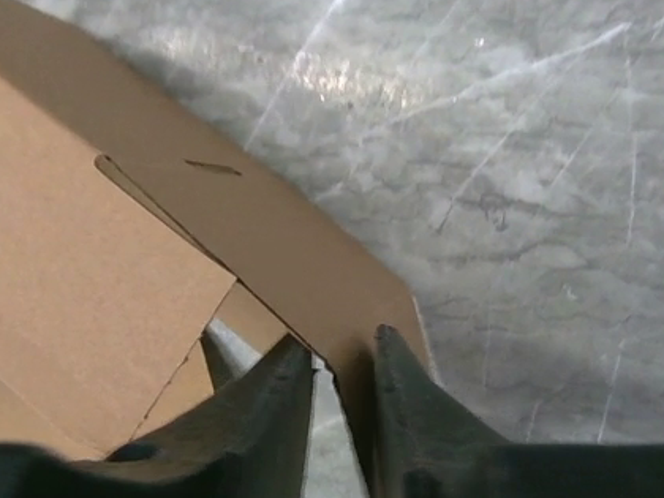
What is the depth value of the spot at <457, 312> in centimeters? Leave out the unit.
21.5
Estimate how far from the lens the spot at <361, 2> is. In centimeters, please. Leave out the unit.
21.5
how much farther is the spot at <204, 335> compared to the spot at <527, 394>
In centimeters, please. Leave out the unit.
3.5
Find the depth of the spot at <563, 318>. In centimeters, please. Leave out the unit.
20.4
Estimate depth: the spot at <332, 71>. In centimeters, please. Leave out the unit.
22.1
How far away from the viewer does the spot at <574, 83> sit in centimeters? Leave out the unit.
19.7
